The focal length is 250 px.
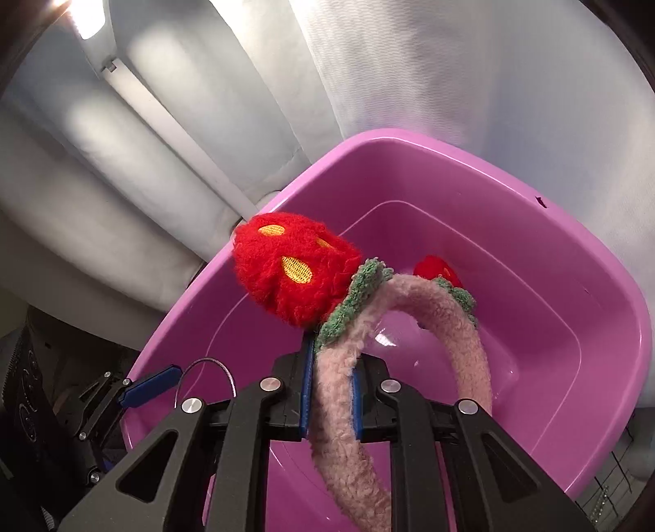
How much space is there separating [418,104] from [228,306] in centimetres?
20.8

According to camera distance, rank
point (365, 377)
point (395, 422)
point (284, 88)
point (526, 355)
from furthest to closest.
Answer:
1. point (284, 88)
2. point (526, 355)
3. point (365, 377)
4. point (395, 422)

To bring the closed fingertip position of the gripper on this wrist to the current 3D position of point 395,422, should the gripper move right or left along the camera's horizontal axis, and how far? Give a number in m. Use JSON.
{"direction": "right", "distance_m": 0.019}

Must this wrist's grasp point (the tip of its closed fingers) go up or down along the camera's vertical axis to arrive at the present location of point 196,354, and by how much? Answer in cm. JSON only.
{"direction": "down", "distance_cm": 3.4}

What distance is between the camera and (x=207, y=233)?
0.384 meters

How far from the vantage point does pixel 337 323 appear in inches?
3.81

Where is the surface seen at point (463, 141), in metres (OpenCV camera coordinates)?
(0.093, -0.095, 0.137)

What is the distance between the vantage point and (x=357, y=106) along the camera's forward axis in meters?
0.157

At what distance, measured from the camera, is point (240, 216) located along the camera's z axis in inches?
17.85

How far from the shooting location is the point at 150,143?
0.253 metres

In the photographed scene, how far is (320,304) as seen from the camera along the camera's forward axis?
98 millimetres

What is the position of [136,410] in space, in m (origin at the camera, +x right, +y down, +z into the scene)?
(-0.185, 0.126, 0.163)

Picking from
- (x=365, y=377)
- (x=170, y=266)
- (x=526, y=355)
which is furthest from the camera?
(x=170, y=266)

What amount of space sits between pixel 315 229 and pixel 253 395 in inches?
2.87

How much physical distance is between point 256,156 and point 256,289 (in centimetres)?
34.8

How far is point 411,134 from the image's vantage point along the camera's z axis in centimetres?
14.4

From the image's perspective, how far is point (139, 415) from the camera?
165 mm

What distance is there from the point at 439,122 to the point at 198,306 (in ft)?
0.721

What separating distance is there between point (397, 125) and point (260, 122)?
0.267 metres

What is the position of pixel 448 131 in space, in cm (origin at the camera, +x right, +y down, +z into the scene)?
(7.8, -9.7, 13.0)

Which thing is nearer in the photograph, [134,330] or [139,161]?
[139,161]

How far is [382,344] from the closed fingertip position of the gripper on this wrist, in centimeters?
15.7

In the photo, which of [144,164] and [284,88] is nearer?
[284,88]

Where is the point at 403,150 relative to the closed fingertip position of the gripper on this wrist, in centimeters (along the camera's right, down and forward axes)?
(5.1, -12.7, 2.6)

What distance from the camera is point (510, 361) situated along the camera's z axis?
20.7 centimetres

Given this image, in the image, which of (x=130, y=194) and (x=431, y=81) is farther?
(x=130, y=194)

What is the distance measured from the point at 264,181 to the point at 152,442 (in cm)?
43.0
